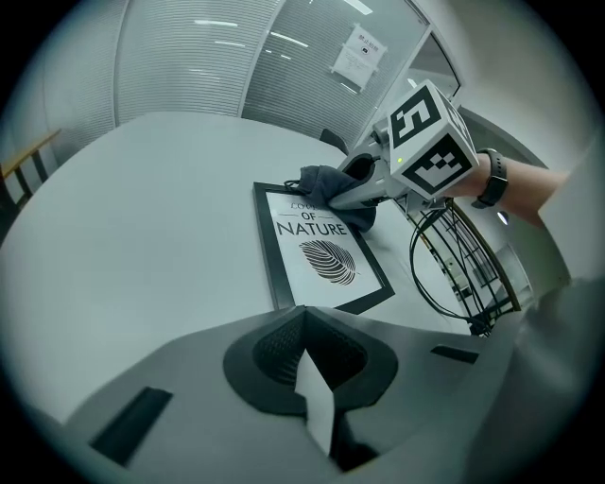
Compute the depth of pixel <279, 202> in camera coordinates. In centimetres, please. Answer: It's 19.1 centimetres away.
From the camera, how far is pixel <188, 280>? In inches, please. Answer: That's 3.7 inches.
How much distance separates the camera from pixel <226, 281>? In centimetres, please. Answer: Roughly 10.6 centimetres from the viewpoint.
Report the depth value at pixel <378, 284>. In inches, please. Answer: 6.7 inches or so.
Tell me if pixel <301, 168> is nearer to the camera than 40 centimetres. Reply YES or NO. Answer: YES.
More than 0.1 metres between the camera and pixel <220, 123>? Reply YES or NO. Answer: YES.
